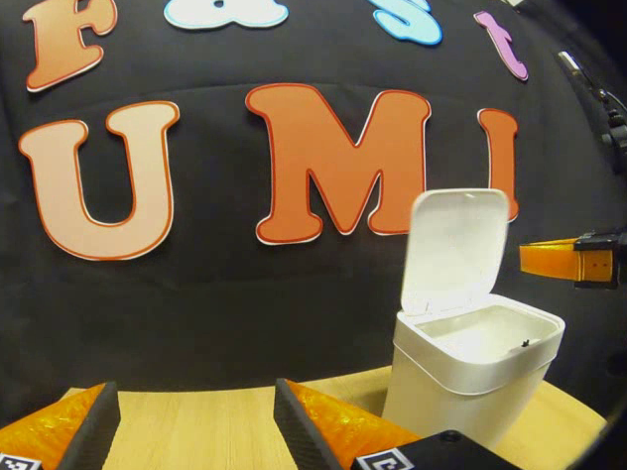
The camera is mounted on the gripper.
Determine whether the spot at (248, 201) is positioned at a distance of less than 40 in from the camera.
A: No B: Yes
B
The spot at (279, 330) — depth?
A: 24.0 in B: 44.0 in C: 80.6 in
A
distance from camera to the spot at (253, 89)?
A: 19.8 in B: 31.6 in C: 12.4 in
A
What's the range from the camera to the spot at (411, 455)?
A: 1.7 in B: 2.7 in
B
Find the distance between the spot at (191, 44) and the camera.
A: 11.2 in B: 18.0 in
B
If I'm looking through this camera, how far away is the spot at (1, 391)?
A: 13.6 in B: 9.6 in C: 6.7 in
A
Say the depth of the spot at (285, 264).
A: 36.6 in B: 22.9 in C: 58.5 in D: 14.4 in
B
